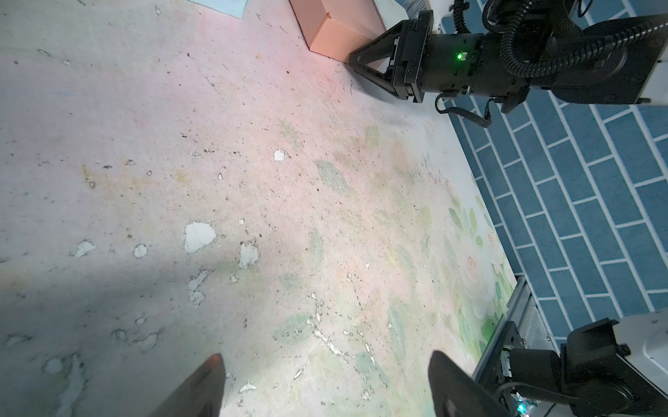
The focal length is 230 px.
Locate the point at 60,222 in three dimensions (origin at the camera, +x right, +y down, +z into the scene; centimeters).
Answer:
(-13.7, -0.3, 12.1)

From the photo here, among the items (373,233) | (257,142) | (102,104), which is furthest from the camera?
(373,233)

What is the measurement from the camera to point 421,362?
264 mm

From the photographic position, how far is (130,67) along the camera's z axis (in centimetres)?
16.3

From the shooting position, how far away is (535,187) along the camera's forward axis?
0.549m

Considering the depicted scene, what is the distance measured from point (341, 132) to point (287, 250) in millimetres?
168

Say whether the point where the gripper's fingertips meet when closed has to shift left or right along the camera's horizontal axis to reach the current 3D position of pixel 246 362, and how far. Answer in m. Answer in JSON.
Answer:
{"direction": "left", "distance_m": 0.051}

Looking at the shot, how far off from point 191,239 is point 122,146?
68 mm

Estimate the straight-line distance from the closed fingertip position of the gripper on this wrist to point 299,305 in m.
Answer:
0.099

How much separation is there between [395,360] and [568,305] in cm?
58.5

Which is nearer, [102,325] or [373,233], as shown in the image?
[102,325]

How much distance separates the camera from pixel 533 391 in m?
0.318

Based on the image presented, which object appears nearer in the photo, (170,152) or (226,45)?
(170,152)

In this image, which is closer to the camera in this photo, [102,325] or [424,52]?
[102,325]

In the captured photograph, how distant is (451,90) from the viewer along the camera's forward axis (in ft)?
0.941

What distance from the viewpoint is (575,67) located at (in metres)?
0.206

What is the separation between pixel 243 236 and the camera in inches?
7.02

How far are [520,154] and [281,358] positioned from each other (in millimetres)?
679

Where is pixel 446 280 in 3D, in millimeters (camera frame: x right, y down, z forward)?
(181, 73, 350)

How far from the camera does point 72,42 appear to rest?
147 millimetres

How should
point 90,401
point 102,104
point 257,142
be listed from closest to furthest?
1. point 90,401
2. point 102,104
3. point 257,142

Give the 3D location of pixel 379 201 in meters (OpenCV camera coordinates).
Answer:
(0.069, -0.030, 0.299)

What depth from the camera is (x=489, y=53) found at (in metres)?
0.251

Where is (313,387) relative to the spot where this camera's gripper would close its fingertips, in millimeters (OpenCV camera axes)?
(-8, 63, 85)

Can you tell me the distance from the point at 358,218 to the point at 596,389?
0.324 metres

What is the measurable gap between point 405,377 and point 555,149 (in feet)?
1.928

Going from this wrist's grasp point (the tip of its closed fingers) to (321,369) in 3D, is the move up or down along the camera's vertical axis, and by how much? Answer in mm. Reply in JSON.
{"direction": "down", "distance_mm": 55}
